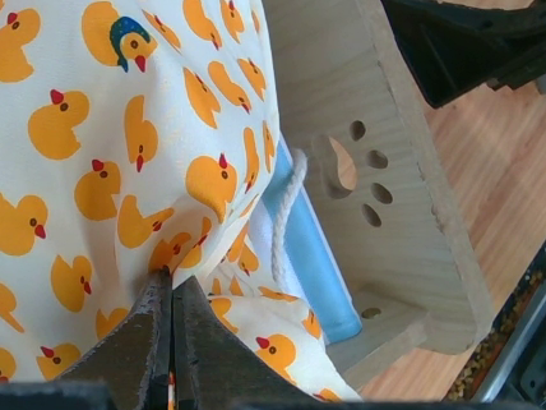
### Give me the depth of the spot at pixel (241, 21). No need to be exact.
180 millimetres.

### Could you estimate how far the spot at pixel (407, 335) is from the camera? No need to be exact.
281 millimetres.

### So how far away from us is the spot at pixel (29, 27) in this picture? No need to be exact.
135 millimetres.

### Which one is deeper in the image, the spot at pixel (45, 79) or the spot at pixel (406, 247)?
The spot at pixel (406, 247).

